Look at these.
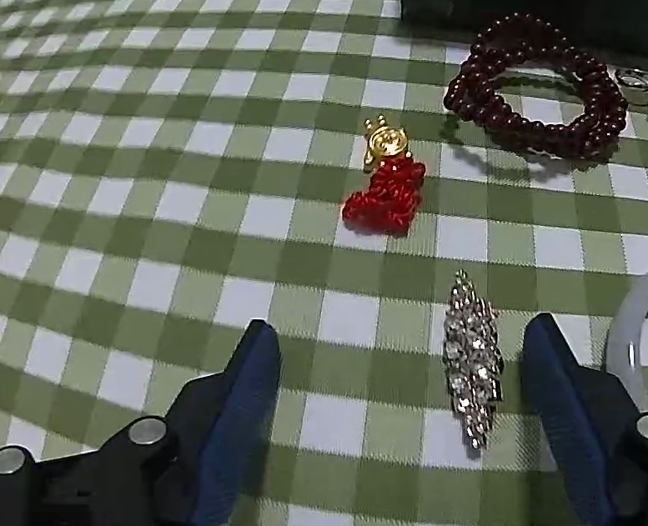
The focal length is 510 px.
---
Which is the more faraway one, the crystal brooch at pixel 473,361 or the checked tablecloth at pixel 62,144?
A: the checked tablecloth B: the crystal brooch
A
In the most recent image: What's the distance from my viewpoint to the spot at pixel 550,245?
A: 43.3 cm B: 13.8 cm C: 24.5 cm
B
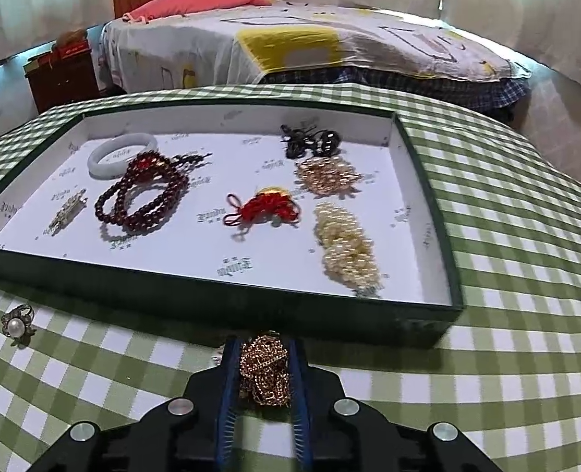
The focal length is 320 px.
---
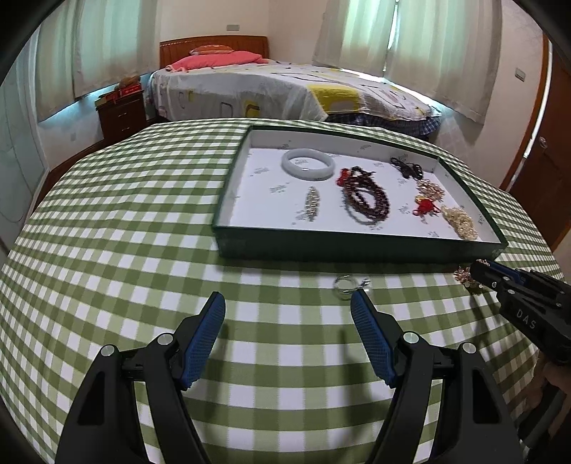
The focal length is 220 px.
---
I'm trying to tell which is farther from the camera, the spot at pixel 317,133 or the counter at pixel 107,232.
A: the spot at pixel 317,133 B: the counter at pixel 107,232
A
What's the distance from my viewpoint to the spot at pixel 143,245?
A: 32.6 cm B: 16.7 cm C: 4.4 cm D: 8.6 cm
B
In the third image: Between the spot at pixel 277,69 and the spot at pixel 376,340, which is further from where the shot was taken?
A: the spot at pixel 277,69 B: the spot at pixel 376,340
A
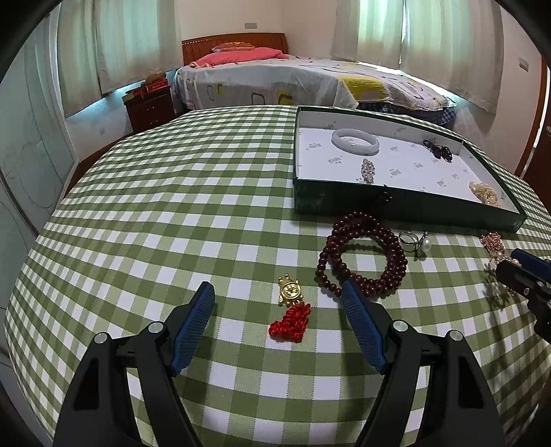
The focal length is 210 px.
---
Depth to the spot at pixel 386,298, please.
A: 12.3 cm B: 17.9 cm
A
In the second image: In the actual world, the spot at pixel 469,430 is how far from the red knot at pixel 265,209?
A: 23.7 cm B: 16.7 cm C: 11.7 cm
B
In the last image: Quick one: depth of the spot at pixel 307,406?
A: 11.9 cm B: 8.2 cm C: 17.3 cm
B
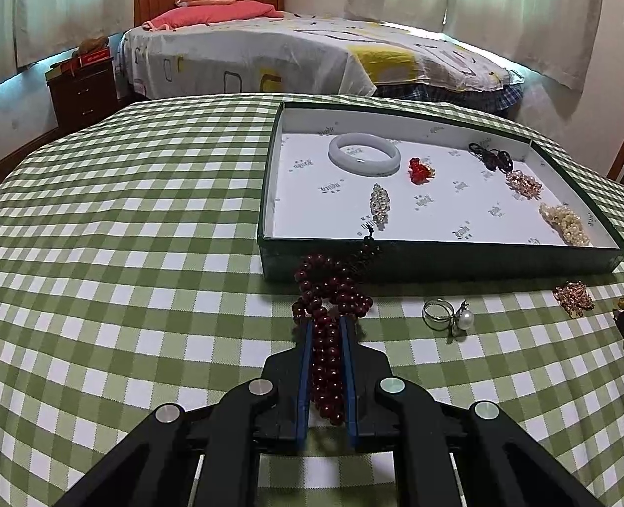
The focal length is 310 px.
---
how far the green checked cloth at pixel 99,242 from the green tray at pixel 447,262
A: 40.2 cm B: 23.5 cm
B
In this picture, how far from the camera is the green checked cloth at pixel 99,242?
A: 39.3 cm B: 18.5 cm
B
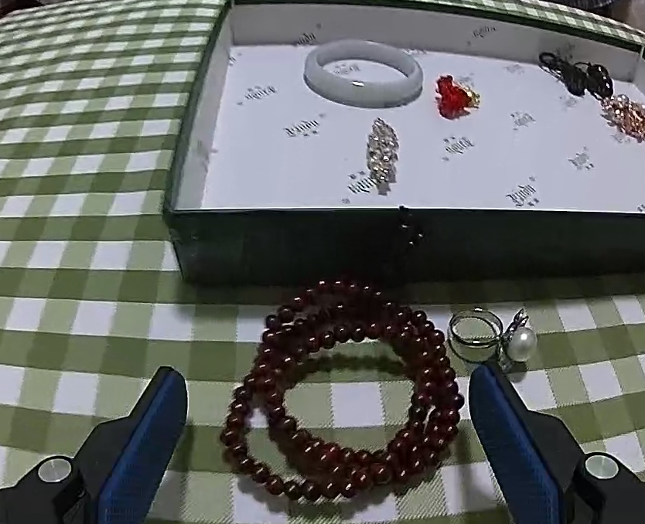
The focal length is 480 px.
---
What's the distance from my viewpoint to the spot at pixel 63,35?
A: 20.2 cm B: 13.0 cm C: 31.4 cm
C
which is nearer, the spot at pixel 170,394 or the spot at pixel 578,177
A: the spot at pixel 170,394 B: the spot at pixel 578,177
A
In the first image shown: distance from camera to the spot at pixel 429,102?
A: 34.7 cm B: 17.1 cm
B
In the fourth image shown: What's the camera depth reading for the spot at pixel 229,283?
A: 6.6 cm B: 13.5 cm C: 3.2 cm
B
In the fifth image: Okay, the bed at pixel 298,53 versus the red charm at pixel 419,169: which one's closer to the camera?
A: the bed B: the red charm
B
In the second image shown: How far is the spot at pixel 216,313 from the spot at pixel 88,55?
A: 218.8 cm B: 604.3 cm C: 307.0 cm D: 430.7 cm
A
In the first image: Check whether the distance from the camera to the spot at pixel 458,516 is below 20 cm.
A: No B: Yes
B
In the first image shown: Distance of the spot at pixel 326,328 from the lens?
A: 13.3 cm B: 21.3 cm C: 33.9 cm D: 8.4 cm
A
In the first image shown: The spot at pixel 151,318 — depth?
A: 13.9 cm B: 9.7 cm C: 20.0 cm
A
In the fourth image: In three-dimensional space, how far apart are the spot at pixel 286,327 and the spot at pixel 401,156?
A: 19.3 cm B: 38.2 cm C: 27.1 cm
C
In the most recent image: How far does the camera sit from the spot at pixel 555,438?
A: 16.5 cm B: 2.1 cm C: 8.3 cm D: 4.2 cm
C
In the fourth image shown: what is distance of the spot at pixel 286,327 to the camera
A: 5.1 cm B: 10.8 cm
B
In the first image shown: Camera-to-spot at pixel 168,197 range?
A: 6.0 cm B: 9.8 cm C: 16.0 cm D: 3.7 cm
C
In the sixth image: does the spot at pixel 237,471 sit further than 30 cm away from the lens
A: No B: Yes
A
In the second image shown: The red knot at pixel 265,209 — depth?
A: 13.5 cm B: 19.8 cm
B
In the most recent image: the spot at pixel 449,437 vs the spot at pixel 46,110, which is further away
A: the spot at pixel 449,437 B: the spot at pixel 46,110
B
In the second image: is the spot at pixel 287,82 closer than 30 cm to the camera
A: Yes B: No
B
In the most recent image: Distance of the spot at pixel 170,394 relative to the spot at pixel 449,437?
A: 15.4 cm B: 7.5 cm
B
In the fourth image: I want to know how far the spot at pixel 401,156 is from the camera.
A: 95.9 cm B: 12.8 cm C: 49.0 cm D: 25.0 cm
D
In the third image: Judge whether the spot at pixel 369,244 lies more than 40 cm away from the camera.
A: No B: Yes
A
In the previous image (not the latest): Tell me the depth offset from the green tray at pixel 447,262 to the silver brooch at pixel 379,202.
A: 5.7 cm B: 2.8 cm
A
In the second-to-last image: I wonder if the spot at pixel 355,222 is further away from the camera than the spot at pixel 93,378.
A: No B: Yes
B
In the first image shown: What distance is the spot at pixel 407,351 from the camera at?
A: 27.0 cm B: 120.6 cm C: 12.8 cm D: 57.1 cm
C
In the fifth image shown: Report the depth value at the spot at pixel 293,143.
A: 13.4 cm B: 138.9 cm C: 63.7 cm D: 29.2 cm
D
